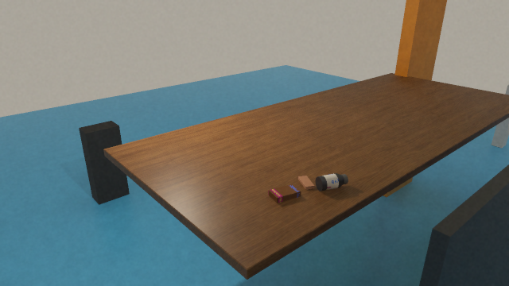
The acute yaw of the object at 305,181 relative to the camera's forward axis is 14 degrees.
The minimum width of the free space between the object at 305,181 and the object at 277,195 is 0.034 meters.
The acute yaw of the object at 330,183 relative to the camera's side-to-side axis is 20 degrees.
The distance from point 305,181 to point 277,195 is 0.128 meters.
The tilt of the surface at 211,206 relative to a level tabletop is 0 degrees.
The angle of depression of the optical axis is 23 degrees.
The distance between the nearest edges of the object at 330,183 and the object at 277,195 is 0.065 meters.
